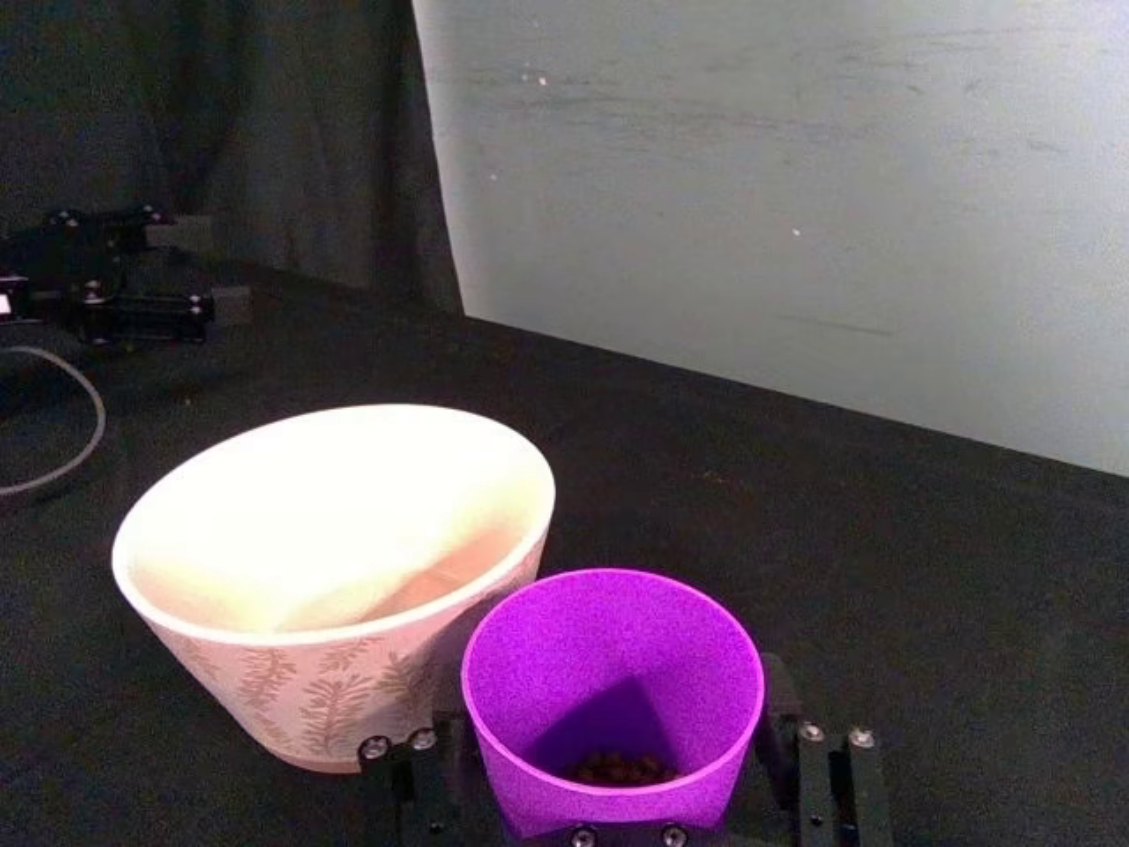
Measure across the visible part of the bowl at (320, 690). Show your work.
Physical span ≈ 13.2 cm
Edge pixels: (206, 688), (483, 419)
Span in pixels = √((483 - 206)² + (688 - 419)²) = 386 px
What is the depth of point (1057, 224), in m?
0.575
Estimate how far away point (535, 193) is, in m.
0.872
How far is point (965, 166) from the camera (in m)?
0.596
